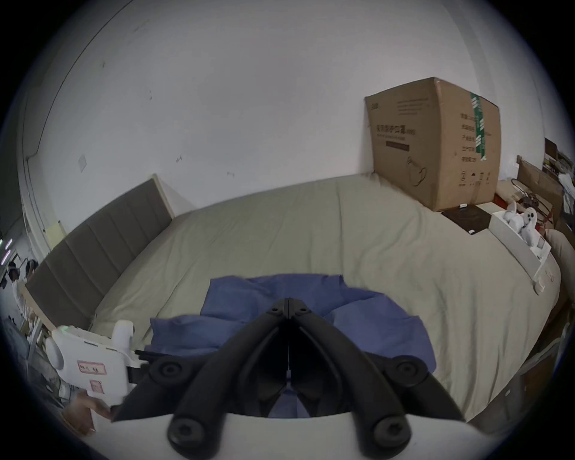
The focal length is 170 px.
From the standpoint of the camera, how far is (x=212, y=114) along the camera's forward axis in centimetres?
81.2

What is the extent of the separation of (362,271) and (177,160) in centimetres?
123.5

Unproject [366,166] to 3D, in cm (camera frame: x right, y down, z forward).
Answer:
(51.3, -41.7, 98.4)

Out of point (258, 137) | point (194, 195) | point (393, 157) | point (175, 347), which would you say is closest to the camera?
point (175, 347)

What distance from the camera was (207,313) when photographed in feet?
1.146

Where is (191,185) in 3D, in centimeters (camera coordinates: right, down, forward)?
(-66.7, -31.6, 104.5)

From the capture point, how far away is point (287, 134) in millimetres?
898

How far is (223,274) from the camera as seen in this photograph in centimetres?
46.1

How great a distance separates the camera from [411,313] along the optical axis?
23.9 cm

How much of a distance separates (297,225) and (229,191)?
2.230ft

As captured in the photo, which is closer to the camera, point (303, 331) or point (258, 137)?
point (303, 331)

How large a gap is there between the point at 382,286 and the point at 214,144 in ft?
3.618

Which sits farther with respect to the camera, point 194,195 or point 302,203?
point 194,195

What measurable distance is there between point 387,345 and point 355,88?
1181 millimetres

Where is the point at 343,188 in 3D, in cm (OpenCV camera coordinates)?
(28.2, -21.0, 80.8)

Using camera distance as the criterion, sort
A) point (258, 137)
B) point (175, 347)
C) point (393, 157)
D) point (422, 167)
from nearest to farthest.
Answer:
1. point (175, 347)
2. point (422, 167)
3. point (393, 157)
4. point (258, 137)

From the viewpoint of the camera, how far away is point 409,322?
22.4 cm

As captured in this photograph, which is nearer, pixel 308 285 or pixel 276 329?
pixel 276 329

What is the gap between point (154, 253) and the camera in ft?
2.258

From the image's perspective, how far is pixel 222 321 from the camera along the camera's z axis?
324 millimetres

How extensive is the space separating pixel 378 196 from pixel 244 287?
639 millimetres

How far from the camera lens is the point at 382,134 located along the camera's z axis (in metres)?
0.733

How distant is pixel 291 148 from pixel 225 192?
0.519m
